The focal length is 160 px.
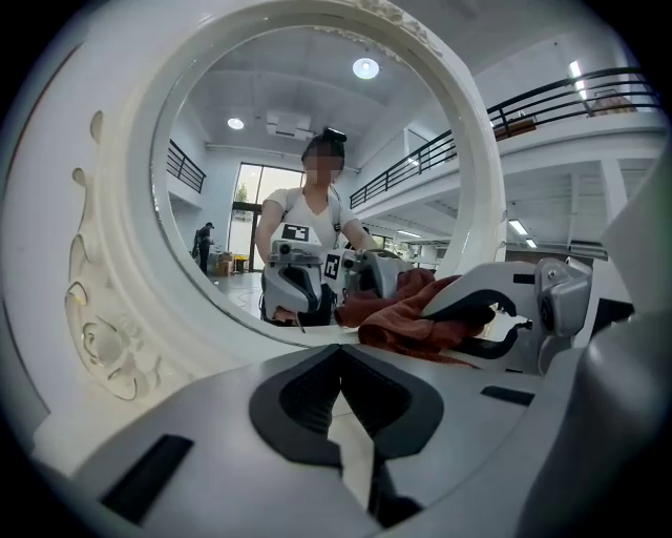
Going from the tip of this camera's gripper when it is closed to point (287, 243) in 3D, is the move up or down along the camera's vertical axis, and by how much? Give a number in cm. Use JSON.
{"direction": "up", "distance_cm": 9.4}

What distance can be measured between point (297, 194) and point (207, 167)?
6.561 m

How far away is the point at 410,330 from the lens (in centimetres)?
11.5

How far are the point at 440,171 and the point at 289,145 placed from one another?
16.627 feet

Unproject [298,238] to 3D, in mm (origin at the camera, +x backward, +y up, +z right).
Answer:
(-287, 53, -73)

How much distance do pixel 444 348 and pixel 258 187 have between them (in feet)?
22.252

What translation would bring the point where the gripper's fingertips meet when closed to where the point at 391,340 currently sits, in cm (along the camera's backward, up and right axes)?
(-0.9, -0.7, 3.5)

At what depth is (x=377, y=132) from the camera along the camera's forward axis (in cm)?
398.9

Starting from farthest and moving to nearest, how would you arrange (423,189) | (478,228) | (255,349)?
1. (423,189)
2. (478,228)
3. (255,349)

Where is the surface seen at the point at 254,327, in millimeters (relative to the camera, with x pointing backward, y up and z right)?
(-131, -56, -77)

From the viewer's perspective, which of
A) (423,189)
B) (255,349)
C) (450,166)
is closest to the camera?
(255,349)

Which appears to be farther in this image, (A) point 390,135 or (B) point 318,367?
(A) point 390,135

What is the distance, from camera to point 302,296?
19.9cm

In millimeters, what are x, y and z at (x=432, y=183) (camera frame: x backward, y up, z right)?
(-2441, 1512, 1708)

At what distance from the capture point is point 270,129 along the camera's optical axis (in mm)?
3957

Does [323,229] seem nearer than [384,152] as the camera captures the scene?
Yes

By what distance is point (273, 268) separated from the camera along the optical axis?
24.2cm

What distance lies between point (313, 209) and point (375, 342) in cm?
63.0

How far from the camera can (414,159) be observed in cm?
318.9

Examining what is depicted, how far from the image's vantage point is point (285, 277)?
0.226 meters

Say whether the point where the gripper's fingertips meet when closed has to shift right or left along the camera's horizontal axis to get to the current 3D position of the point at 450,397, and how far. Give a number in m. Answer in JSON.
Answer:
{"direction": "right", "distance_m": 0.031}

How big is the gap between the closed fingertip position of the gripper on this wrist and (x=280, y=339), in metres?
0.071

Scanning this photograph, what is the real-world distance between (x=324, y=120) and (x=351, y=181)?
2.615 m

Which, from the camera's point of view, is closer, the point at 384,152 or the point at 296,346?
the point at 296,346

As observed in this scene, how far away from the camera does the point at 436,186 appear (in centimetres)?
236.3

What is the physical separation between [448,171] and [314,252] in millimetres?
2923

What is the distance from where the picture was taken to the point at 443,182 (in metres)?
2.204
